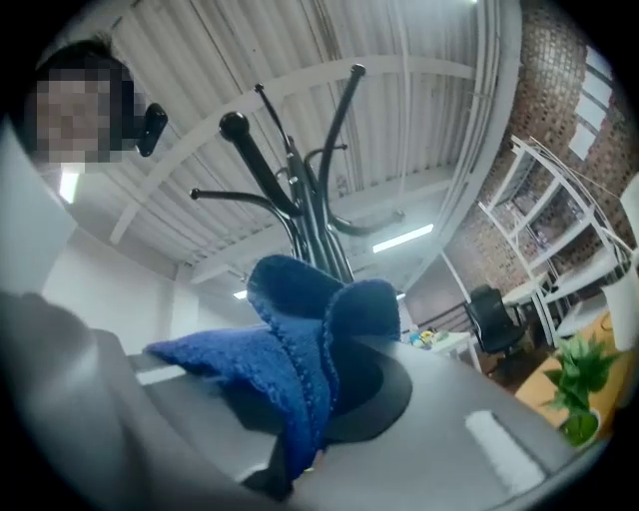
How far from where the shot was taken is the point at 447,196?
2.10 meters

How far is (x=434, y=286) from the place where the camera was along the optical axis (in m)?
4.16

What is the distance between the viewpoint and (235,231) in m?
2.23

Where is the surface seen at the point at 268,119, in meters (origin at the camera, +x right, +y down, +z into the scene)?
(-0.528, -1.287, 1.131)

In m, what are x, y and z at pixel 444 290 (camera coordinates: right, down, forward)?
(3.614, 1.160, 3.660)

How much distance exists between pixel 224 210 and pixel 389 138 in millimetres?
2404

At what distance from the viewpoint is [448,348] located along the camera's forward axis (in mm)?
1184

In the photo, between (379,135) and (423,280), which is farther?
(423,280)

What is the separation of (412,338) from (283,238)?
2.69m

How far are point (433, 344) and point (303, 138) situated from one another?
290.6 centimetres

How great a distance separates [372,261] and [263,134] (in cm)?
341.6

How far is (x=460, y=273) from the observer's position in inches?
111.44

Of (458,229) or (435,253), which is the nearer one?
(458,229)

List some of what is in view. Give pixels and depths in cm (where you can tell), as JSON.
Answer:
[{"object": "pole", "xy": [316, 224], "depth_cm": 16.8}, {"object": "cloth", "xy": [300, 359]}]

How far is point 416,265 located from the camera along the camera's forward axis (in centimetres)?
494.5

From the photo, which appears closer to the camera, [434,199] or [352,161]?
[352,161]

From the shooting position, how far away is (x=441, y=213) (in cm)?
250.9

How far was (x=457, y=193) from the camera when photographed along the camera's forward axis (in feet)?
6.72
